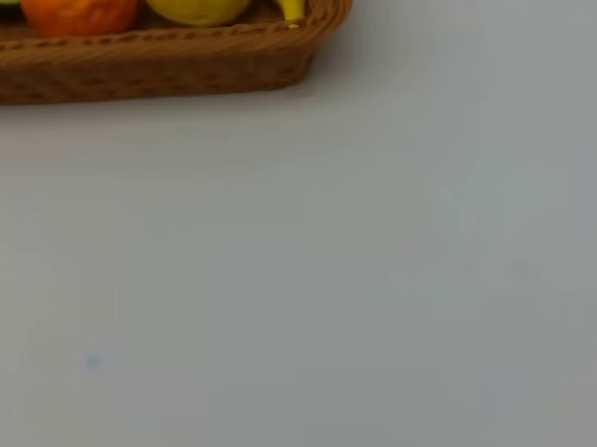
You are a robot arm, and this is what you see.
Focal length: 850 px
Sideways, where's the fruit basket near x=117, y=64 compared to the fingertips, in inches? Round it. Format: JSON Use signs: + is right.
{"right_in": -4}

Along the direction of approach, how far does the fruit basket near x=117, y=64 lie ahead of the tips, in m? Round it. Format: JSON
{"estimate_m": 0.39}

